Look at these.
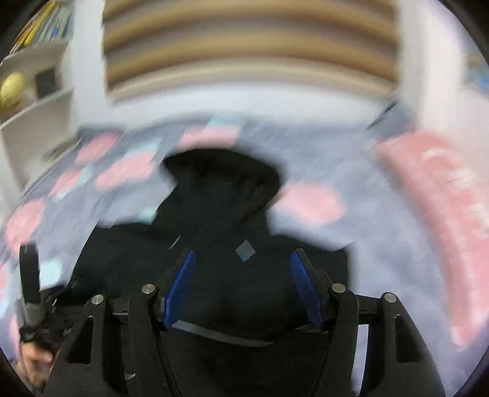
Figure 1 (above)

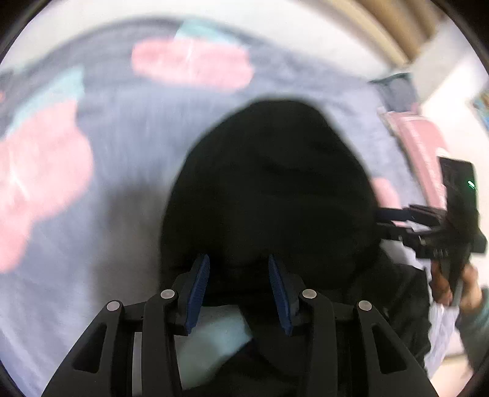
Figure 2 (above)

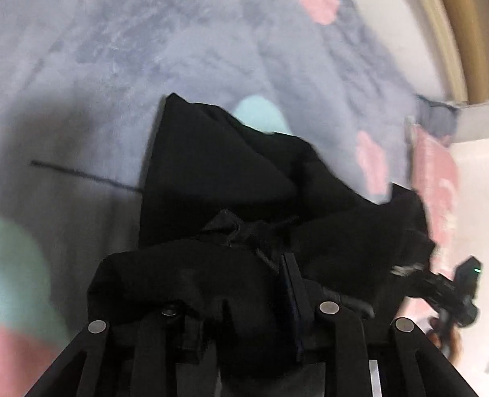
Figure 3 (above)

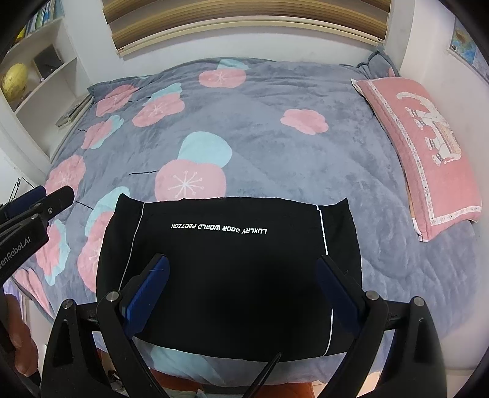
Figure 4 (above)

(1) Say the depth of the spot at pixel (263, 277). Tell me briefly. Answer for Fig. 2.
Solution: About 5.1 inches from the camera.
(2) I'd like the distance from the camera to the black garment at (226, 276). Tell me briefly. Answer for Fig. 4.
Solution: Approximately 10.7 inches.
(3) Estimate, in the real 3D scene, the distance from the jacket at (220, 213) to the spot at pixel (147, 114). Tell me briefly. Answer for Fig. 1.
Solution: I'd say 27.4 inches.
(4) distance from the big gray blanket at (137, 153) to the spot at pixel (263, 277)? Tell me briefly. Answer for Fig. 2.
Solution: Approximately 5.7 inches.
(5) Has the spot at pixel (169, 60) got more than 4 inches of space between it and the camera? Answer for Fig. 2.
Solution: yes
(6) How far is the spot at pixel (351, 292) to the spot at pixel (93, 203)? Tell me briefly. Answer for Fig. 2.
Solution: Somewhere around 9.5 inches.
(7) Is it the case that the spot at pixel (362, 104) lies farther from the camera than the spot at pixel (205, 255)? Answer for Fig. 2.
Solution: yes
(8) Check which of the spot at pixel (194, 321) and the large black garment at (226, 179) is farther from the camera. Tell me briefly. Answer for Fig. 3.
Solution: the large black garment at (226, 179)
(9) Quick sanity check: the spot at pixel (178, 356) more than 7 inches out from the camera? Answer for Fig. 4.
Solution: yes
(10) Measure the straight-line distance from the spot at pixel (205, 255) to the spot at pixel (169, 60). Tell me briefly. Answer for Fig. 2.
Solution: Around 10.6 inches.
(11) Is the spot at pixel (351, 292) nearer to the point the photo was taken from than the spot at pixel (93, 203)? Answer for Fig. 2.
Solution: no
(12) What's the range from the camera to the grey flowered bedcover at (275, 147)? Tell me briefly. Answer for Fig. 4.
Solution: About 18.8 inches.
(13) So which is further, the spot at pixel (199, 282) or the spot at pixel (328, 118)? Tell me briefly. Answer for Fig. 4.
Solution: That would be the spot at pixel (328, 118).
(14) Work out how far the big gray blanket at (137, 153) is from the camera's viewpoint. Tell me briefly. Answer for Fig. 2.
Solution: Roughly 5.6 inches from the viewpoint.
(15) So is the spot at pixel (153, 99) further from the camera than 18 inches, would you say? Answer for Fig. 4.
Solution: yes
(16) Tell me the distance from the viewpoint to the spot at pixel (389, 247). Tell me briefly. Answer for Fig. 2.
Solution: I'd estimate 7.3 inches.
